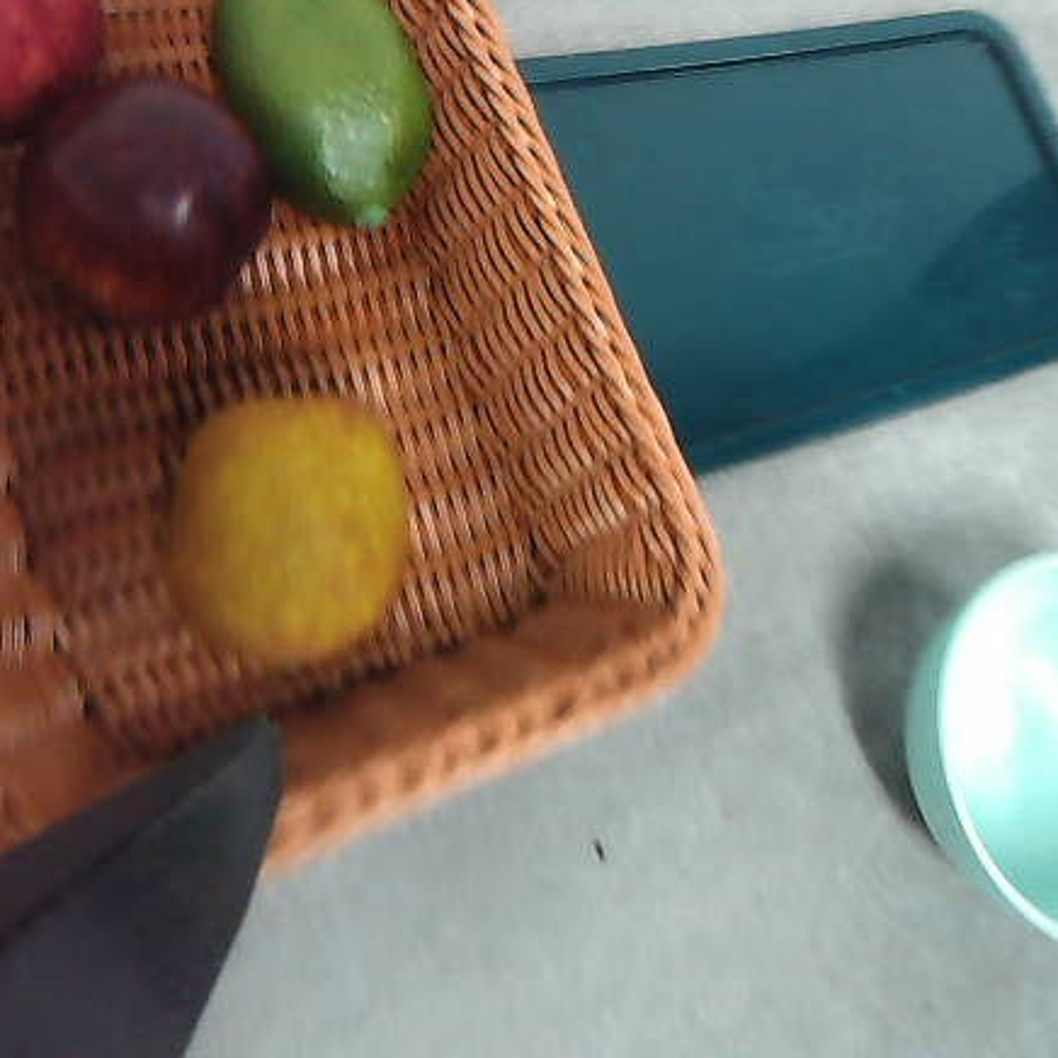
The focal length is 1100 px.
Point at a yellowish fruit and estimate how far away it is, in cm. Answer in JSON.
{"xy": [289, 527], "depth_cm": 27.3}
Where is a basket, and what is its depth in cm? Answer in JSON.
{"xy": [556, 416], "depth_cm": 32.9}
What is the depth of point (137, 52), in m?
0.345
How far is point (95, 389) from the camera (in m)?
0.310
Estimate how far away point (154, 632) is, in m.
0.301
